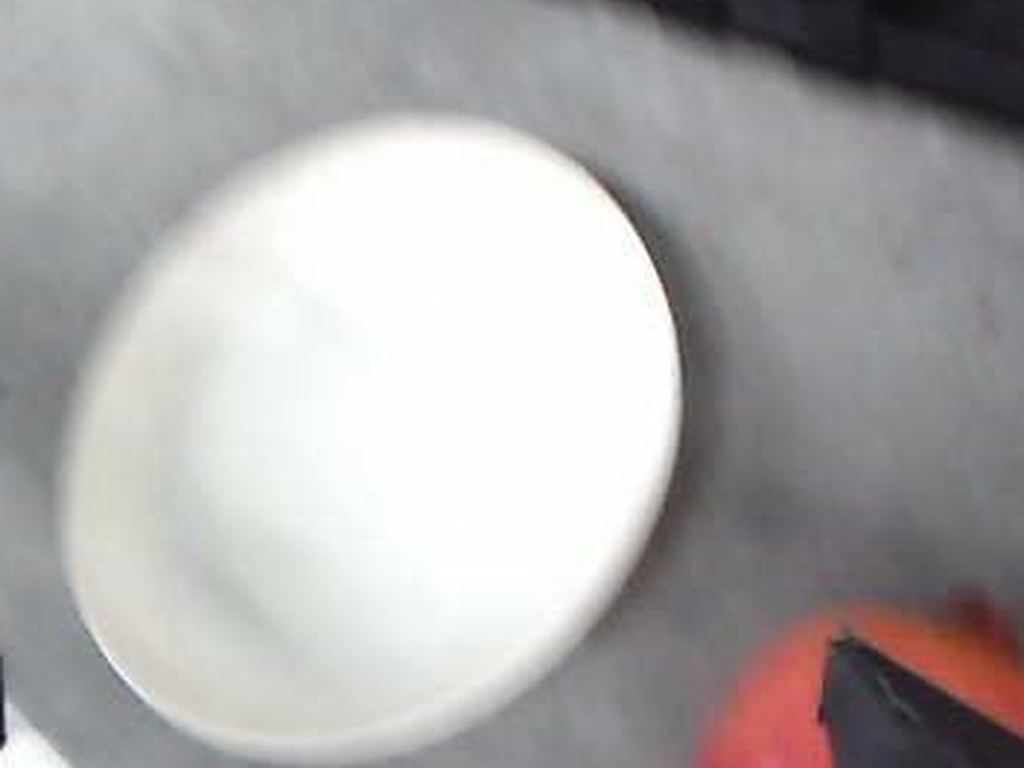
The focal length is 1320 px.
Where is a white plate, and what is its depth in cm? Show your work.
Position in the image: (371, 442)
Edges: (130, 682), (611, 201)
Apparent size = √((611 - 130)² + (682 - 201)²) = 680 px
Actual size ≈ 20.2 cm
Distance = focal length × actual size / apparent size = 1320 × 20.2 / 680 = 39.2 cm
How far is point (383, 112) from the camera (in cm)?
47.8
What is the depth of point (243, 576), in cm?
40.9
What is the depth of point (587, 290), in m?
0.394
